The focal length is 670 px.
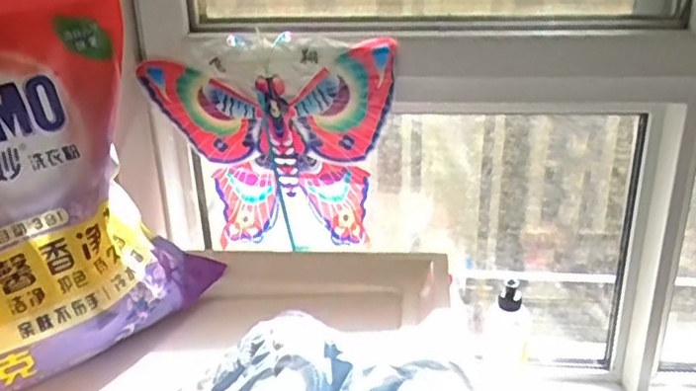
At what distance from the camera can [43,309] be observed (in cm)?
58.0

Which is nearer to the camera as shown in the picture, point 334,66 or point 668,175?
point 334,66

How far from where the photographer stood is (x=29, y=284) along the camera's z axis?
58.0 centimetres

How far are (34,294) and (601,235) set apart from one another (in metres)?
0.721

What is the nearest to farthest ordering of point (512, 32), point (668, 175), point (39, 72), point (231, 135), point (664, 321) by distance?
point (39, 72)
point (512, 32)
point (231, 135)
point (668, 175)
point (664, 321)

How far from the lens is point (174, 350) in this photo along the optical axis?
0.657 m

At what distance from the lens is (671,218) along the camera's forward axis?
3.210 feet

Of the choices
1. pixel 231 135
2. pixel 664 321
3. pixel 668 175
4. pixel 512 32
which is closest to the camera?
pixel 512 32

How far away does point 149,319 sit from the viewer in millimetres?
648

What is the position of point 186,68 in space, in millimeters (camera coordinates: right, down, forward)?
(-190, -149, 781)

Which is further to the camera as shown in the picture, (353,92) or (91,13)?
(353,92)

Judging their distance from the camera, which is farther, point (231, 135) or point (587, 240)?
point (587, 240)

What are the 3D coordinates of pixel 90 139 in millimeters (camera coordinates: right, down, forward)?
(-248, -54, 640)

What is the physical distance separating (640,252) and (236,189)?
2.007 feet

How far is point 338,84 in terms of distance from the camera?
2.538 ft

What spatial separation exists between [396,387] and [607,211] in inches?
20.47

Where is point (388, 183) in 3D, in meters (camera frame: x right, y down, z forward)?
(0.058, -0.018, 0.967)

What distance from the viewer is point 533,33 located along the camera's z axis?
726 mm

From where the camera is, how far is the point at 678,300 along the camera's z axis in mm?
1036

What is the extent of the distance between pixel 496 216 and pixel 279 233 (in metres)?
0.311

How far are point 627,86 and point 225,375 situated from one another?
54.2cm

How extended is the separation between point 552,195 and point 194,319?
51.4cm

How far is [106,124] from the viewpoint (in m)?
0.644
